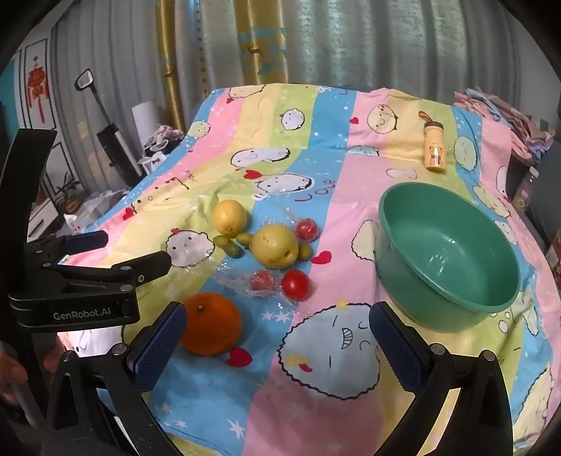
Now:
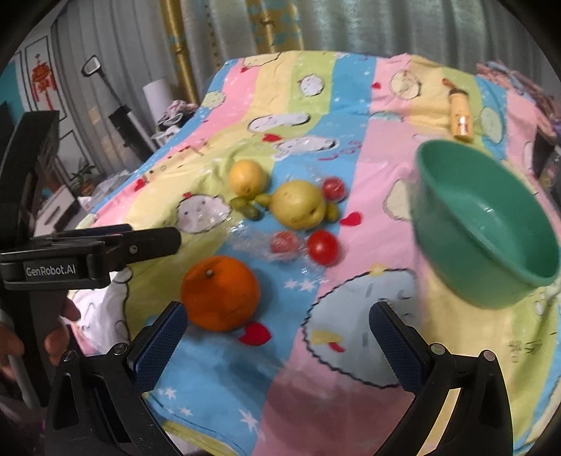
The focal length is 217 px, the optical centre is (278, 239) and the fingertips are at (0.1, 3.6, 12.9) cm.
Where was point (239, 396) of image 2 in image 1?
[227, 409]
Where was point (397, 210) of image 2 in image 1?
[361, 250]
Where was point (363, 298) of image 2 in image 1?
[329, 327]
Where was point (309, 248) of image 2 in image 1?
[283, 286]
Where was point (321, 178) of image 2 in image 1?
[296, 220]
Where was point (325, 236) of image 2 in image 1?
[298, 275]
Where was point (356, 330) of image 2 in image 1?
[322, 354]
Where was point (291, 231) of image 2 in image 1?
[268, 270]
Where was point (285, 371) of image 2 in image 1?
[265, 387]
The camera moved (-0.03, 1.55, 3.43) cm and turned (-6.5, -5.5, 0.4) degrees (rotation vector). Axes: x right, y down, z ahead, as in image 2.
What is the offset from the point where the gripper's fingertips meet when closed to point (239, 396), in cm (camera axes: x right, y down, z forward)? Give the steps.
Match in image 1: (227, 409)
Lens distortion: too large to triangulate
Depth by eye ≈ 11.9 cm
Right of the camera ≈ -2.7 cm
Down from the camera ≈ 10.8 cm
From the fingertips = (right, down, depth) − fingertips = (-2.7, 10.8, 11.9) − (0.1, 3.6, 12.9) = (-2.8, 7.2, -1.0) cm
Between the fingers? no
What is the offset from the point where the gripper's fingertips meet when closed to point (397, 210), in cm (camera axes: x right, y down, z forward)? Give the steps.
Match in image 1: (361, 250)
Lens distortion: too large to triangulate
Depth by eye ≈ 20.3 cm
Right of the camera ≈ 12.5 cm
Down from the camera ≈ -3.1 cm
From the fingertips = (right, down, depth) − fingertips = (12.5, -3.1, 20.3) − (0.1, 3.6, 12.9) = (12.4, -6.7, 7.4) cm
Between the fingers? no
